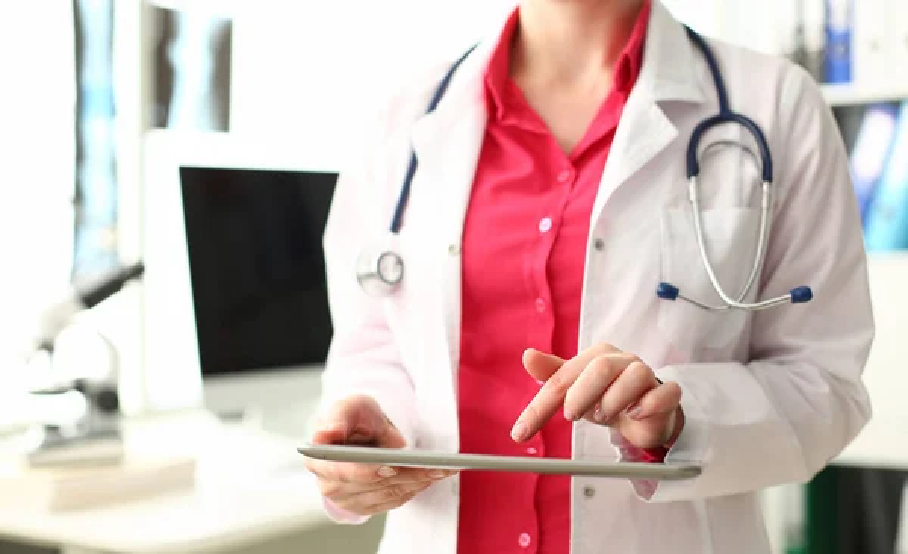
Q: What distance is the computer monitor near [236, 273] from the camera at?
A: 6.5 ft.
